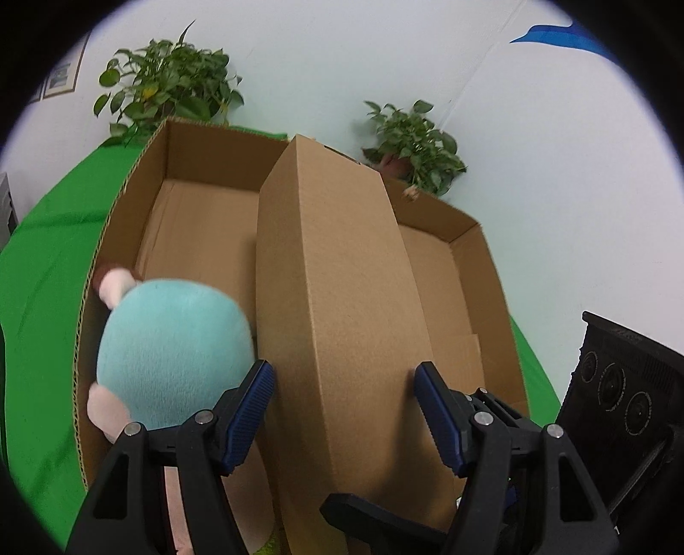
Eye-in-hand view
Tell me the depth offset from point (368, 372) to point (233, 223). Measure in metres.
Roughly 0.136 m.

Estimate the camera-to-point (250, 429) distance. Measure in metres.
Roughly 0.078 m.

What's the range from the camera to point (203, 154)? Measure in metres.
Roughly 0.205 m.

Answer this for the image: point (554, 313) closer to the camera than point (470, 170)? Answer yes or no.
Yes.

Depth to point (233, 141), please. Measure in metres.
Roughly 0.204 m.

